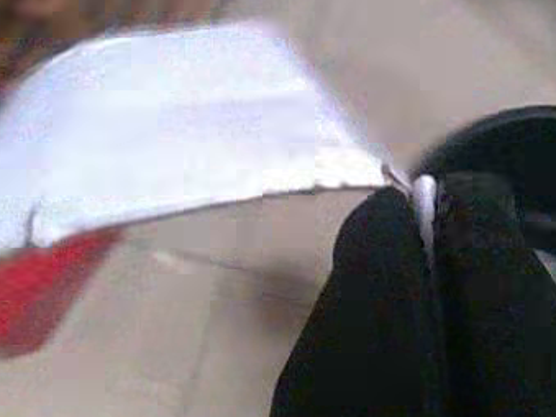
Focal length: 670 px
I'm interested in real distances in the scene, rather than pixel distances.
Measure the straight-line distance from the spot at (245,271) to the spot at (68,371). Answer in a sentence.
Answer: The segment joining the spot at (245,271) and the spot at (68,371) has a length of 8.6in.
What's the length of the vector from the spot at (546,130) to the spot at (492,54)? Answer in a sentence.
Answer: Measured point to point, the spot at (546,130) and the spot at (492,54) are 12.8in apart.
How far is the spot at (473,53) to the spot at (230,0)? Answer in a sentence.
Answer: The distance of the spot at (473,53) from the spot at (230,0) is about 13.2in.
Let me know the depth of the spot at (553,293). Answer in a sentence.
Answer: The camera is separated from the spot at (553,293) by 2.7in.
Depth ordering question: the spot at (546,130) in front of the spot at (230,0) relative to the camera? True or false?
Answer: True
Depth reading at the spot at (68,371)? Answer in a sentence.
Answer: The spot at (68,371) is at a depth of 30.7in.
